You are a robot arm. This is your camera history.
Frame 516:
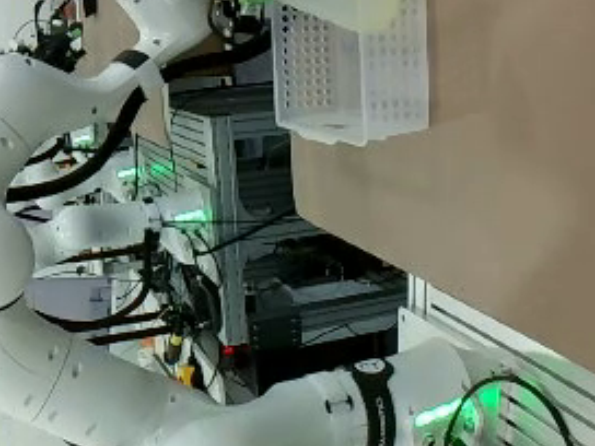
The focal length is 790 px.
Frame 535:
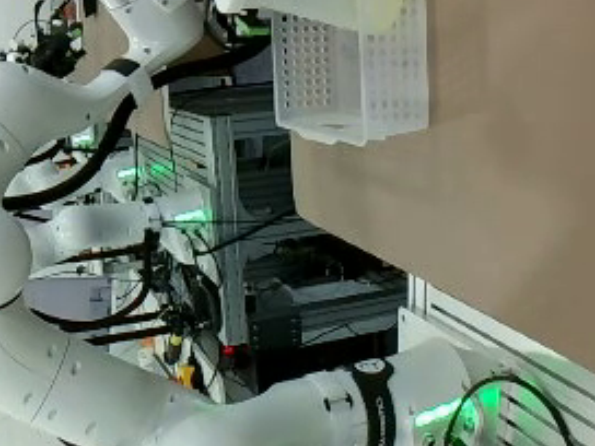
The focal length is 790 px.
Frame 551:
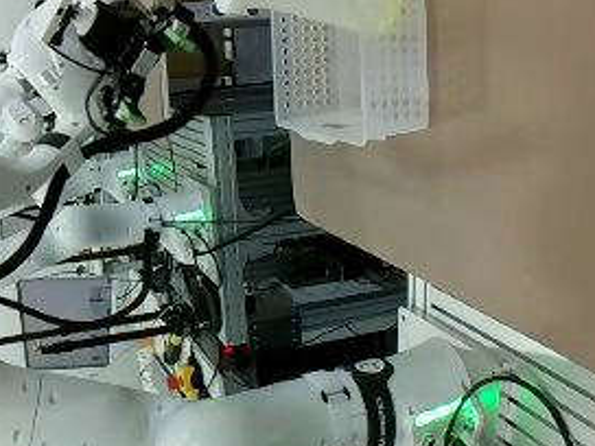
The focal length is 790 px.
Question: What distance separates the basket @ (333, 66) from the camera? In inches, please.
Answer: 34.9 inches

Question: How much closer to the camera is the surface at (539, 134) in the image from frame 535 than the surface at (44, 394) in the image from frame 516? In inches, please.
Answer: 6.3 inches

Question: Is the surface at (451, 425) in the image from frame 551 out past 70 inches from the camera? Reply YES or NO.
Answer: NO

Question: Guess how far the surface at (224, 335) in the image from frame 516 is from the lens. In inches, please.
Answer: 78.6 inches

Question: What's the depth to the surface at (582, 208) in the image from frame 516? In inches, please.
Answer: 22.0 inches

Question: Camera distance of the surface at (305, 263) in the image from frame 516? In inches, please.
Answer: 99.0 inches

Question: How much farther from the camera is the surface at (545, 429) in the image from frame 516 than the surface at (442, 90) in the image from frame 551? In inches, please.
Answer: 4.8 inches

